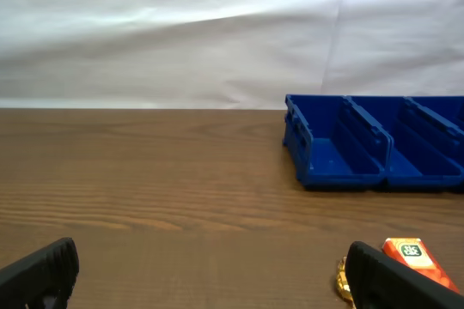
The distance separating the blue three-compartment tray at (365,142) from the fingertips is 36.5 cm.
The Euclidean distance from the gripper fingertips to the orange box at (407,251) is 21.2 cm.
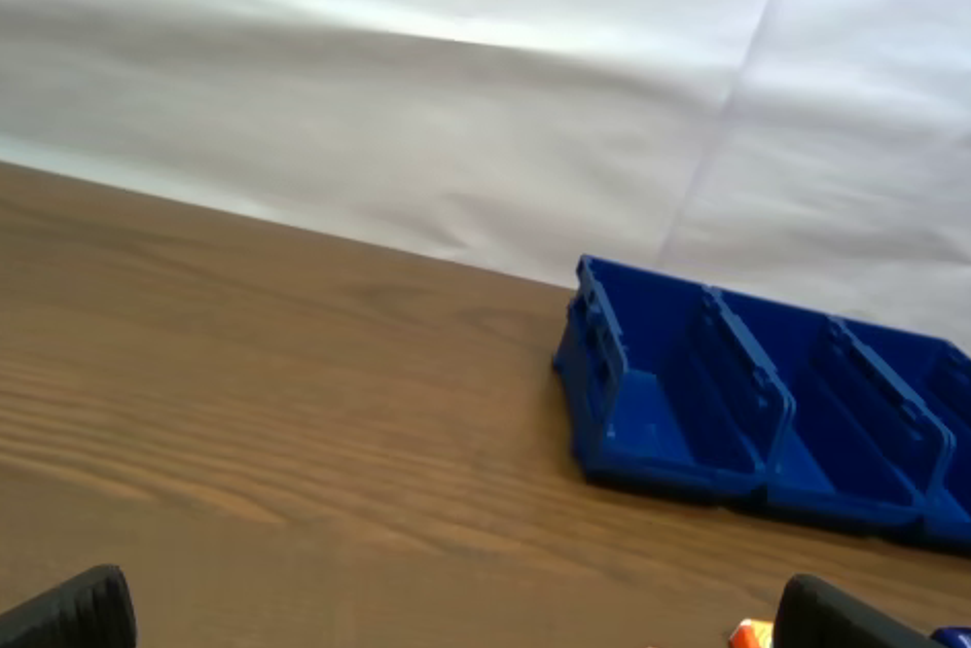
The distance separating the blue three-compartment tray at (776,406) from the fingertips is 33.3 cm.
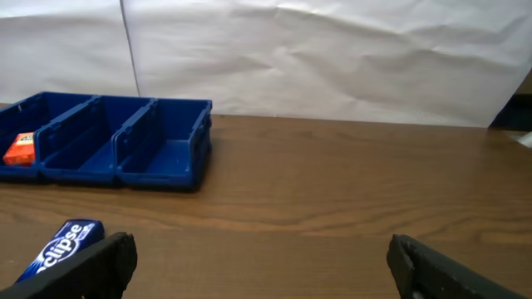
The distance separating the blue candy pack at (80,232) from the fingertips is 26.8 cm.
